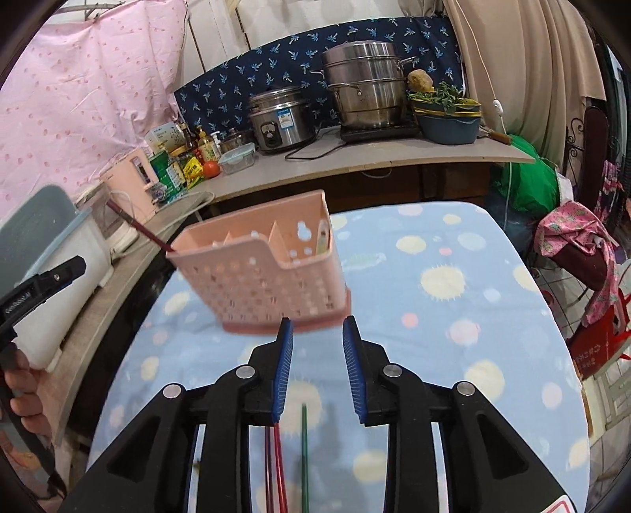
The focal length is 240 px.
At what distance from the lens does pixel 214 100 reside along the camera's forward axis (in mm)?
976

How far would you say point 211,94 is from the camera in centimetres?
95.2

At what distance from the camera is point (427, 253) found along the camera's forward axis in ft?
1.121

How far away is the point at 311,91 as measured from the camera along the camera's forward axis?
942mm

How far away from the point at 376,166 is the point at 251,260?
50.2 centimetres

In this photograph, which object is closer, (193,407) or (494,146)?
(193,407)

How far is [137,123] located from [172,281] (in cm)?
91.4

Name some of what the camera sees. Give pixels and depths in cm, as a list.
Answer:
- rice cooker (280,118): 79.0 cm

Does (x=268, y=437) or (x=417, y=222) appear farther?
(x=417, y=222)

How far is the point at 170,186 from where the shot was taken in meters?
0.781

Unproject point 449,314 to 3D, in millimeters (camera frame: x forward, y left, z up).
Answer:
(255, -156, -58)

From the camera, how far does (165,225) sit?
571 millimetres

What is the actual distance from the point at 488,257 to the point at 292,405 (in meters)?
0.333

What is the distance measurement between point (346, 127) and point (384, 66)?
28.0cm

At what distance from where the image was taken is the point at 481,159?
52.7 centimetres

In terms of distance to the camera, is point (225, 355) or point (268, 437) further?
point (225, 355)

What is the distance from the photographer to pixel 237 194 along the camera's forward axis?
0.689 metres

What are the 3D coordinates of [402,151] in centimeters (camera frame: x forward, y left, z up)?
(63.3, -25.2, 33.5)
